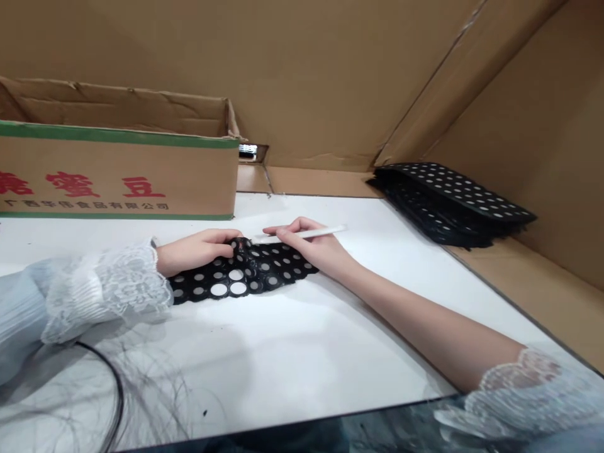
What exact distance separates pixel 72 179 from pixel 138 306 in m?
0.225

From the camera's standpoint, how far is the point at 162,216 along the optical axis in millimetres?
267

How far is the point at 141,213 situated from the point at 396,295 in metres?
0.353

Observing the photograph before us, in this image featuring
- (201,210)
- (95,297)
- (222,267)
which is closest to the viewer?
(95,297)

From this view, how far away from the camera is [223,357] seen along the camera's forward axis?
162 millimetres

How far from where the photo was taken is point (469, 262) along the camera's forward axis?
1.250 ft

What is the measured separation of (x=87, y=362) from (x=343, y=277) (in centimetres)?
25.4

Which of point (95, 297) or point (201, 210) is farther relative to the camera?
point (201, 210)

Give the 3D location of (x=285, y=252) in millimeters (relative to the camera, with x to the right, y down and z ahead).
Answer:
(-27, 52, 289)

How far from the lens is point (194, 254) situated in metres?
0.180

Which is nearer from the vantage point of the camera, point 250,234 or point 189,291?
point 189,291

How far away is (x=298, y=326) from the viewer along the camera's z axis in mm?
205

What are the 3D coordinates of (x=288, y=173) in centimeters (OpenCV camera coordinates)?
(-4.1, -18.5, 53.4)

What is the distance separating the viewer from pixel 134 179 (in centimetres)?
21.1

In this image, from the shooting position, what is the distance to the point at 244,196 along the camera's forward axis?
1.326ft

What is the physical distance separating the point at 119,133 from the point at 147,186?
7.9 centimetres

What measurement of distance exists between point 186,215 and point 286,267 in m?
0.188

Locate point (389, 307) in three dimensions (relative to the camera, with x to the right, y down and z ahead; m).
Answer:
(0.085, 0.109, 0.220)

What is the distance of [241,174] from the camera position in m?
0.486

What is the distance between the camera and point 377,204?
488mm

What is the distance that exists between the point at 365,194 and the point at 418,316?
383 mm

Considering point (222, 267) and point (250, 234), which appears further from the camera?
point (250, 234)

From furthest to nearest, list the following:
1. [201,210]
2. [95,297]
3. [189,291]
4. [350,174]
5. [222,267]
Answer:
[350,174]
[201,210]
[222,267]
[189,291]
[95,297]
